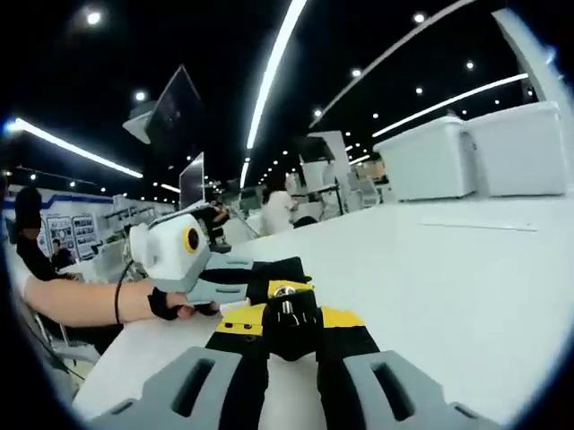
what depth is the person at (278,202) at 1794mm or so.
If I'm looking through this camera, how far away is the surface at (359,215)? The camera is 706mm from the surface at (359,215).
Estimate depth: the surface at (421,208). Roughly 518mm.
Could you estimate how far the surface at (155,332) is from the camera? 151mm or so.
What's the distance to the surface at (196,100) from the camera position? It's 634mm away.
